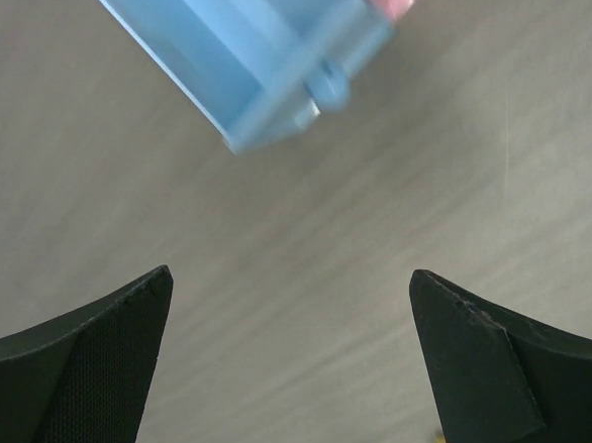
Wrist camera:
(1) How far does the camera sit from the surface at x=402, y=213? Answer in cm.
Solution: 22.8 centimetres
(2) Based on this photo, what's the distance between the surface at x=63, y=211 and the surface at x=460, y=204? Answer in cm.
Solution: 29.2 centimetres
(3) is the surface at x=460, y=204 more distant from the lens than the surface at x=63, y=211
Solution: no
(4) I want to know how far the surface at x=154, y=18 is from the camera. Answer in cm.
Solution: 19.5 centimetres
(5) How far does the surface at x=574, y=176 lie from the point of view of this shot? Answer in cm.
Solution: 19.4 centimetres
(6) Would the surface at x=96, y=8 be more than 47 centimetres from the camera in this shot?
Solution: no
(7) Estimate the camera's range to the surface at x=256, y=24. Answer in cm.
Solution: 22.1 centimetres
